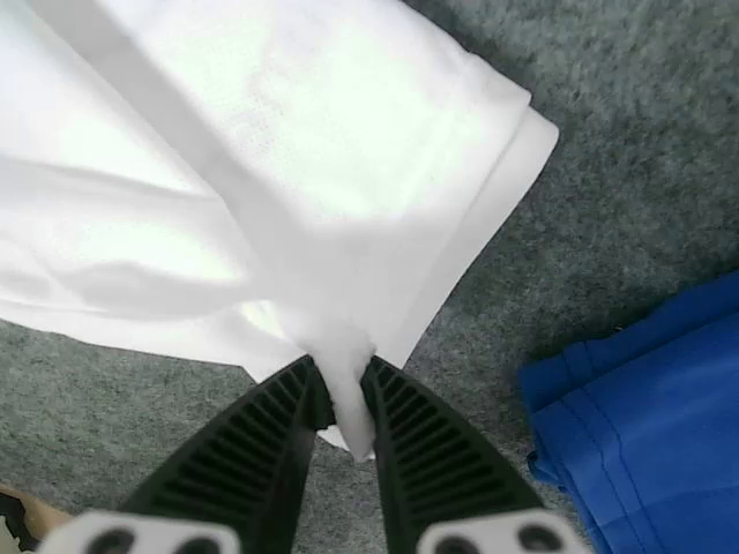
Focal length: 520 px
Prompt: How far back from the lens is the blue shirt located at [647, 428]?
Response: 6.5 inches, roughly.

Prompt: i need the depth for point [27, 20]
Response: Estimated at 5.2 inches.

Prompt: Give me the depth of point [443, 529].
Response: 2.9 inches.

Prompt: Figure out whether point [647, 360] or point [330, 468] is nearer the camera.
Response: Point [647, 360] is the nearer one.

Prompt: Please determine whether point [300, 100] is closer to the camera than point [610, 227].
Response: Yes.

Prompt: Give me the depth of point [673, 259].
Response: Close to 6.7 inches.

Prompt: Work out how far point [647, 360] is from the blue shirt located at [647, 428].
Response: approx 0.9 inches

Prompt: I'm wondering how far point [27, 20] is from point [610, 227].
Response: I'd say 6.9 inches.

